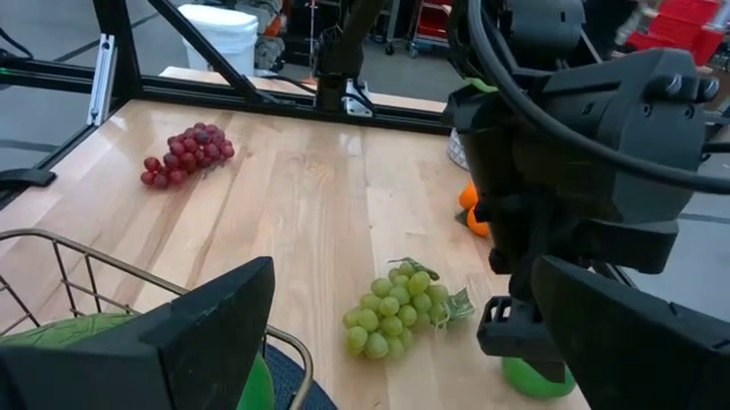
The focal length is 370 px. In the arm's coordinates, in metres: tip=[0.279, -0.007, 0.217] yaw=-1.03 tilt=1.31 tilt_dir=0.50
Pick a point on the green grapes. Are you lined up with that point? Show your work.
Green grapes: at (394, 310)
Spot straight below the gripper: below the image
Error right in the image ≈ 0.041 m
Error up in the image ≈ 0.134 m
Image right, in the arm's axes = (cos(yaw), sin(yaw)) = (cos(-1.03), sin(-1.03)) = (0.515, -0.857)
Image up, in the arm's axes = (-sin(yaw), cos(yaw)) = (0.857, 0.515)
Move = error right × image right + error up × image up = 0.041 × (0.515, -0.857) + 0.134 × (0.857, 0.515) = (0.136, 0.034) m
Target = tip + move = (0.279, -0.007) + (0.136, 0.034) = (0.415, 0.027) m
Length of the move = √(0.136² + 0.034²) = 0.140 m
Lined up (within 0.02 m)? 0.140 ≥ 0.02, so no
